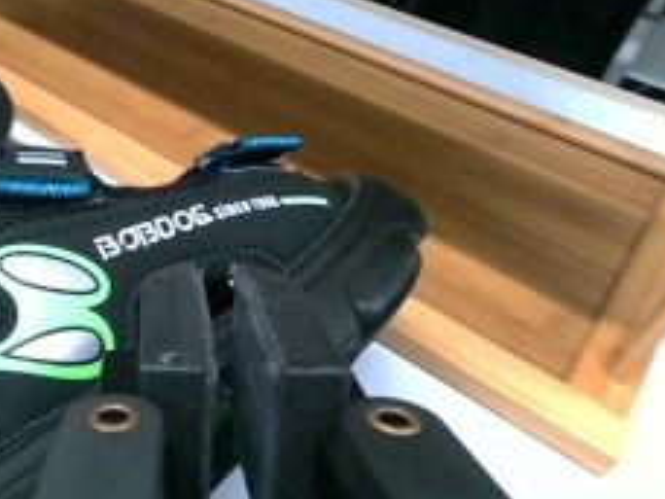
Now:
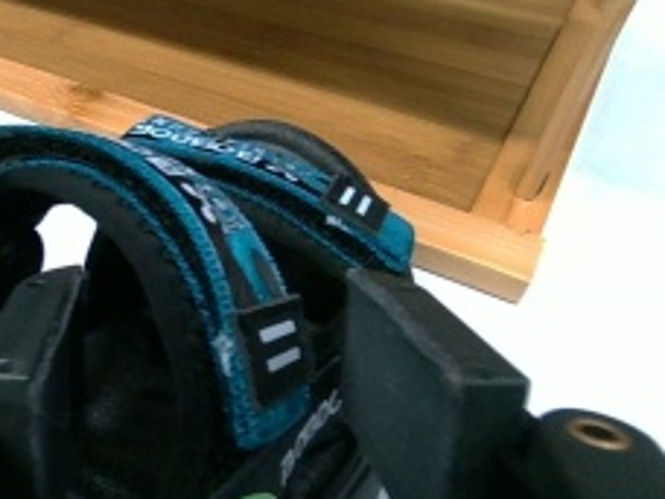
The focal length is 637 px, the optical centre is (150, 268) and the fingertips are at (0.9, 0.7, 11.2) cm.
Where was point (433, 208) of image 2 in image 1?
[530, 371]
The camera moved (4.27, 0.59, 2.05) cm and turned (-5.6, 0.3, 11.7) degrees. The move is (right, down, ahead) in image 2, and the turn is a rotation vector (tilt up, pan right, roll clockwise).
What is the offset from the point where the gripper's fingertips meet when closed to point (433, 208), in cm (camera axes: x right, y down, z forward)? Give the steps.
Same point in image 1: (530, 371)
Lens distortion: small
Without the rotation = (530, 371) rotated by (5.6, -0.3, -11.7) degrees = (530, 230)
Shift in x = 530 − 433 = 97 px
Pixels from centre = 530 − 150 = 380 px
Depth = (focal length × move right − pixels from centre × move ahead) / shift = (637 × 4.27 − 380 × 2.05) / 97 = (2719.99 − 779) / 97 = 1940.99 / 97 = 20.0 cm
Right of the camera = (x − centre x) × depth / focal length = (433 − 150) × 20.0 / 637 = 8.9 cm
Down from the camera = (y − centre y) × depth / focal length = (208 − 268) × 20.0 / 637 = -1.9 cm
Offset = (right, down, depth) − fingertips = (8.9, -1.9, 20.0) − (0.9, 0.7, 11.2) = (8.0, -2.6, 8.8) cm
Between the fingers? no
